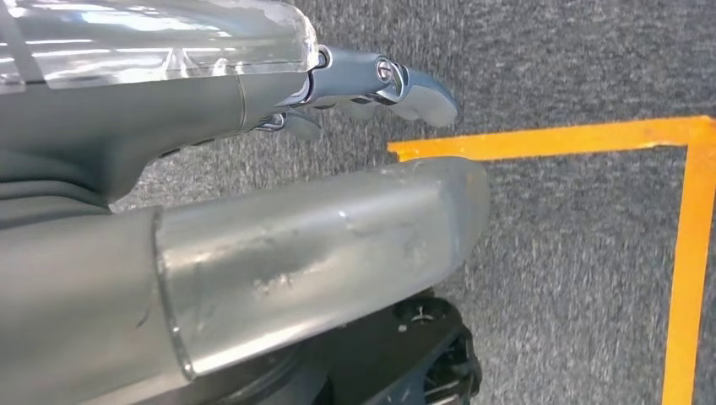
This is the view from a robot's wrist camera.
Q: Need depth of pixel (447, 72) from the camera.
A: Approximately 25.9 inches
